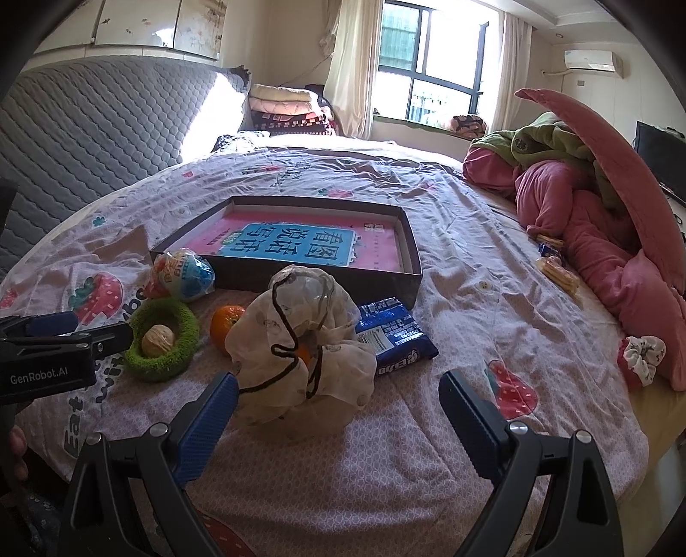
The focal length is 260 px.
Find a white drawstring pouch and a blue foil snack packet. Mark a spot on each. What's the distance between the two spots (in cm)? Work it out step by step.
White drawstring pouch: at (303, 372), depth: about 11.9 cm
Blue foil snack packet: at (386, 325), depth: about 19.6 cm
Difference across the image: about 5.4 cm
Depth difference = 19.6 - 11.9 = 7.7 cm
Total distance = sqrt(difference across the image^2 + depth difference^2) = sqrt(5.4^2 + 7.7^2) = 9.4 cm
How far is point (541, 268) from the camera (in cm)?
36.1
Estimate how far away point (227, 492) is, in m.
0.11
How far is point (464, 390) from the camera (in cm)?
8.8
